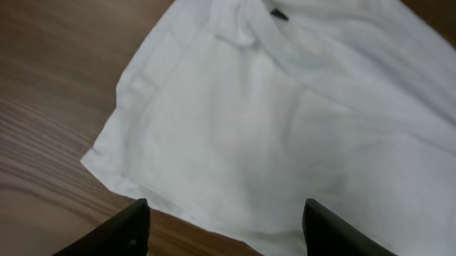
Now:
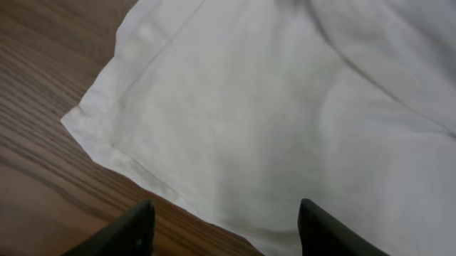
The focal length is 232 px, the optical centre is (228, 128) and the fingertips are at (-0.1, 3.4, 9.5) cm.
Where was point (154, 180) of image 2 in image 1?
[160, 200]
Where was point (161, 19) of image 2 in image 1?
[150, 72]
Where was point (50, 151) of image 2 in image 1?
[75, 185]
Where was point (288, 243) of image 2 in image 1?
[282, 242]
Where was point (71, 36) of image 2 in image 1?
[82, 95]
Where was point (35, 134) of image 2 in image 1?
[62, 173]
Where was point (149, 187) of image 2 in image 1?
[156, 206]
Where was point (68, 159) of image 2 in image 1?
[90, 191]
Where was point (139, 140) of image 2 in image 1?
[144, 170]
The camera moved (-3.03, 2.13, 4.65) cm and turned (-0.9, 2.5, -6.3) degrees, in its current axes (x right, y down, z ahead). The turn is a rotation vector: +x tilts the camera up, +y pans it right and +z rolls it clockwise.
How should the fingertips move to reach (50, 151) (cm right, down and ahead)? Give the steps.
Same point in image 1: (75, 185)
Lens distortion: small
With the camera's turn undone = (75, 185) rotated by (0.9, -2.5, 6.3) degrees = (55, 165)
Parallax in y = 165 - 151 = 14 px
Pixels from centre = 165 - 128 = 37 px
Depth = (focal length * move down - pixels from centre * move ahead) / parallax = (232 * 2.13 - 37 * 4.65) / 14 = (494.16 - 172.05) / 14 = 322.11 / 14 = 23.0 cm
Right of the camera ≈ -17.9 cm
Down from the camera ≈ 2.3 cm
Offset = (right, down, depth) - fingertips = (-17.9, 2.3, 23.0) - (-0.1, 3.4, 9.5) = (-17.8, -1.1, 13.5) cm
Would closing now pinch that exact spot? no
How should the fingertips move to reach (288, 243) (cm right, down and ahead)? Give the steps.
Same point in image 1: (282, 242)
Lens distortion: small
With the camera's turn undone = (282, 242) rotated by (0.9, -2.5, 6.3) degrees = (259, 241)
Parallax in x = 259 - 288 = -29 px
Pixels from centre = 259 - 228 = 31 px
Depth = (focal length * move right - pixels from centre * move ahead) / parallax = (232 * (-3.03) - 31 * 4.65) / (-29) = (-702.96 - 144.15) / (-29) = -847.11 / (-29) = 29.2 cm
Right of the camera = (x - centre x) * depth / focal length = (288 - 228) * 29.2 / 232 = 7.6 cm
Down from the camera = (y - centre y) * depth / focal length = (243 - 128) * 29.2 / 232 = 14.5 cm
Offset = (right, down, depth) - fingertips = (7.6, 14.5, 29.2) - (-0.1, 3.4, 9.5) = (7.7, 11.1, 19.7) cm
Would closing now pinch that exact spot? no
